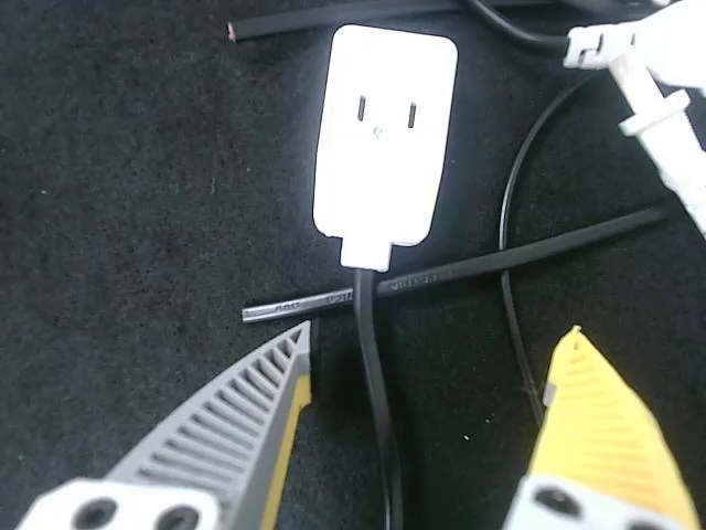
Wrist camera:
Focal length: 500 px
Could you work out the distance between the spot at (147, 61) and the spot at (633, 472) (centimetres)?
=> 14.7 centimetres
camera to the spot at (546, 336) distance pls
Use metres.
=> 0.135 metres
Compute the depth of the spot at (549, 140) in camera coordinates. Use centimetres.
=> 13.9 centimetres
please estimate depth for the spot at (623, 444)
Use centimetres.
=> 8.8 centimetres
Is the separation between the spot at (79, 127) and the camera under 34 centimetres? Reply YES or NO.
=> YES
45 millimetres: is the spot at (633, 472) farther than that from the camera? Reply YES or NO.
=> YES
